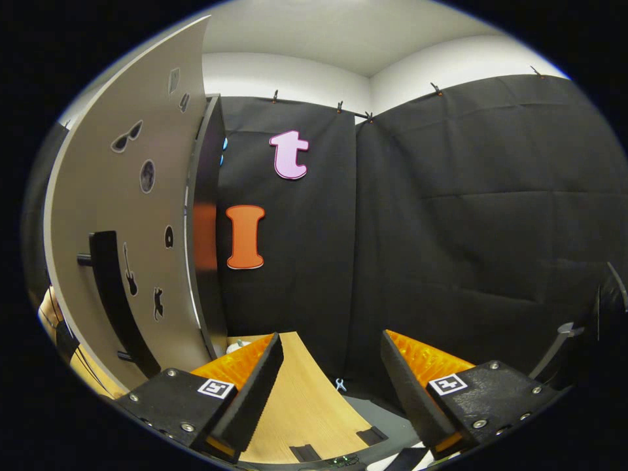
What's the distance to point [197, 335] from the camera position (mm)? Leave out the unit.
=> 358
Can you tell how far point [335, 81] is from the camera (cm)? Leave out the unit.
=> 103.0
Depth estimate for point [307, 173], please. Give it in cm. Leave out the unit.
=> 91.8
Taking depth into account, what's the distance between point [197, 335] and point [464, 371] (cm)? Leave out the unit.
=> 47.6
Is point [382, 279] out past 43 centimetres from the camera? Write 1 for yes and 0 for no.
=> 1
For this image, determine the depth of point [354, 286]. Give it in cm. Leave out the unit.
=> 106.9
